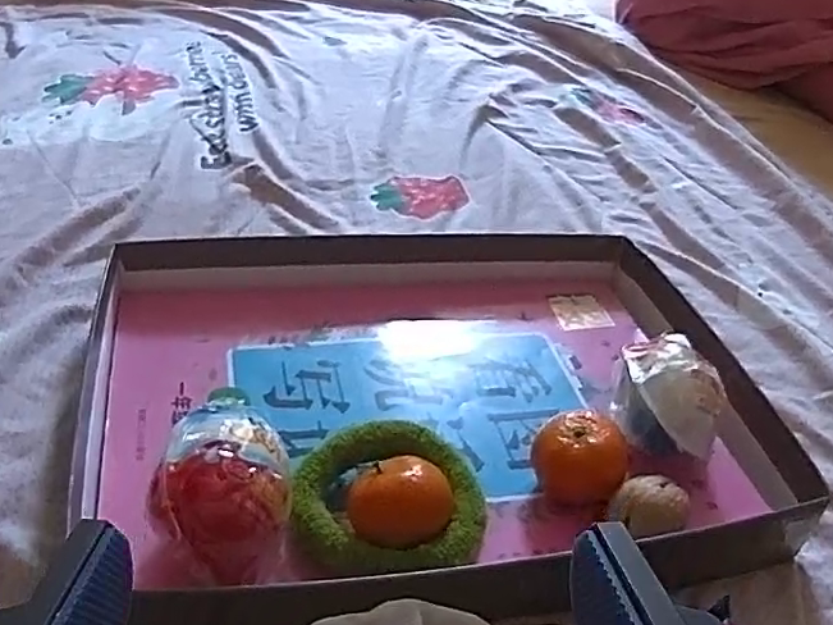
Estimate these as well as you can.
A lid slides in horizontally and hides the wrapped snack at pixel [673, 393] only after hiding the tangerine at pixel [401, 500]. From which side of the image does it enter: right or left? left
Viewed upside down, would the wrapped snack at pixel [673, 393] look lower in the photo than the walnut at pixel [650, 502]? yes
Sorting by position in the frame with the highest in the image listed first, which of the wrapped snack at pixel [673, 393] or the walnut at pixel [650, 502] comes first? the wrapped snack
